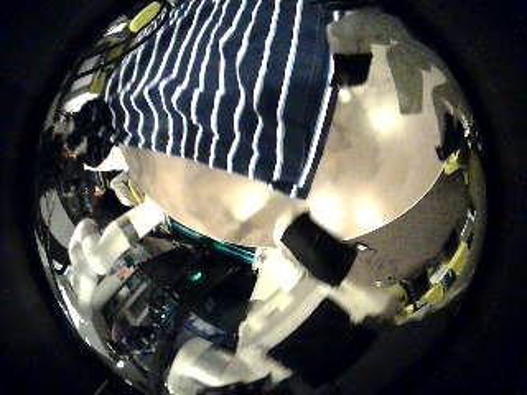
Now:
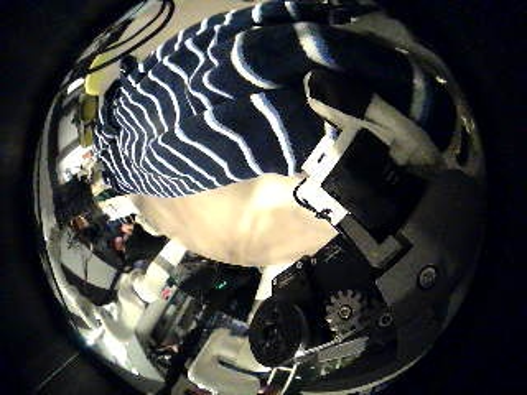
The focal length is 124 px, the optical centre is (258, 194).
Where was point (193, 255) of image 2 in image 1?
[165, 230]
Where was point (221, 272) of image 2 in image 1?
[200, 257]
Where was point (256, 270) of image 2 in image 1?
[245, 264]
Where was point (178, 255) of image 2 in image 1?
[147, 224]
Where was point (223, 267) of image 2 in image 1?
[202, 253]
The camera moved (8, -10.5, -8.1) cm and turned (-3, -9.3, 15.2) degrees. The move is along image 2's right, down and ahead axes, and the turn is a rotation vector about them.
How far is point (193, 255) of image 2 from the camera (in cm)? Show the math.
Match in image 1: (165, 230)
Lens distortion: too large to triangulate
Depth ≈ 53.8 cm
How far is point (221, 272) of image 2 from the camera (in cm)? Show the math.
Match in image 1: (200, 257)
Lens distortion: too large to triangulate
Depth ≈ 43.8 cm
